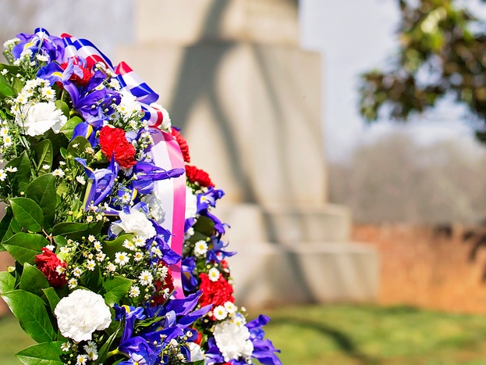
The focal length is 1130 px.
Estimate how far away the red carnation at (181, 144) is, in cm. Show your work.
Edge pixels: (173, 127), (190, 162)
Real size ≈ 9.8 cm
Apparent size = √((190 − 173)² + (162 − 127)²) = 39 px
Depth = focal length × real size / apparent size = 1130 × 9.8 / 39 = 283.9 cm
